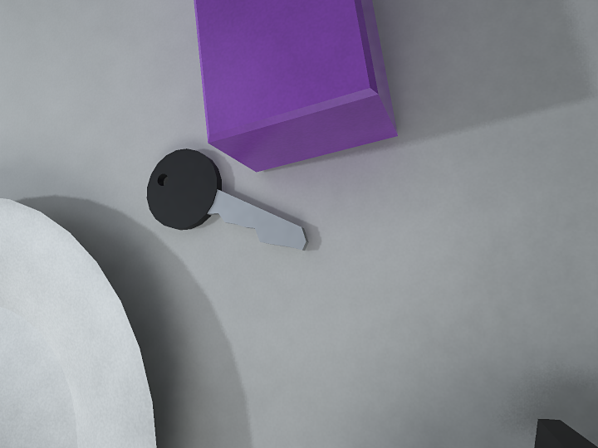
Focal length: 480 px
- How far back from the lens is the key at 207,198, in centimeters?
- approximately 14.6 centimeters
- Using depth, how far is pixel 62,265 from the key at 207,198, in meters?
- approximately 0.050 meters
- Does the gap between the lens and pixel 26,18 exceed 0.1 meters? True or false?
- true
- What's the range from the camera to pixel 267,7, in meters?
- approximately 0.117 meters
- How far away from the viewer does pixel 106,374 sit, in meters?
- approximately 0.138 meters
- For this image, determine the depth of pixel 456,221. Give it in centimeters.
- approximately 12.3 centimeters
